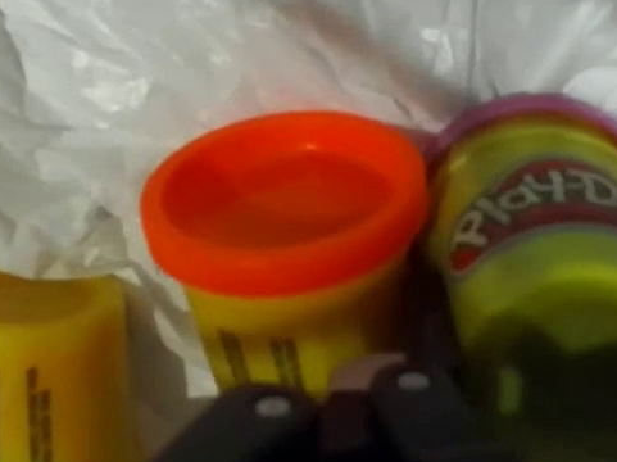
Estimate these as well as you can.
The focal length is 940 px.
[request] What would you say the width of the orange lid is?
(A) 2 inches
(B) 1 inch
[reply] A
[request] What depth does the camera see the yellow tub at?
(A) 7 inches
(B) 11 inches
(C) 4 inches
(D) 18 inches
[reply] A
